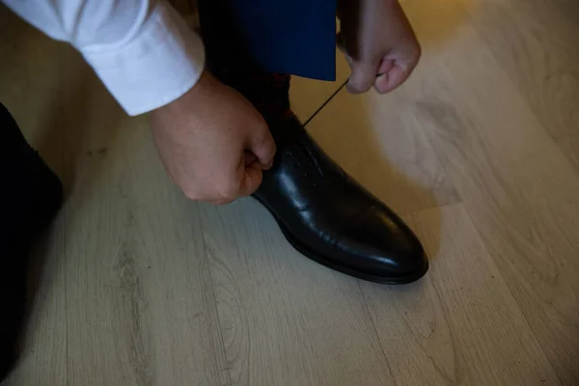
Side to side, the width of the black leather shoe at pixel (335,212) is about 8.8 centimetres.
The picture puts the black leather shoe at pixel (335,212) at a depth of 77.9 centimetres.
